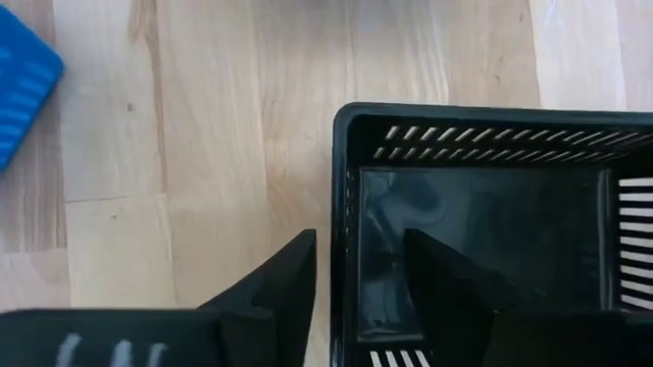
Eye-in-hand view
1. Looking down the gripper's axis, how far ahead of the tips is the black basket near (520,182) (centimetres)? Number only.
5.1
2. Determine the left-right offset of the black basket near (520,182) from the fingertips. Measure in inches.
right by 3.2
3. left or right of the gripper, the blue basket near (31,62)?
left
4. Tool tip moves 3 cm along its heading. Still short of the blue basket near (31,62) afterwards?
yes
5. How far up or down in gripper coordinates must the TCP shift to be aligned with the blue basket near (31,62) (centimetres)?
up by 5.6
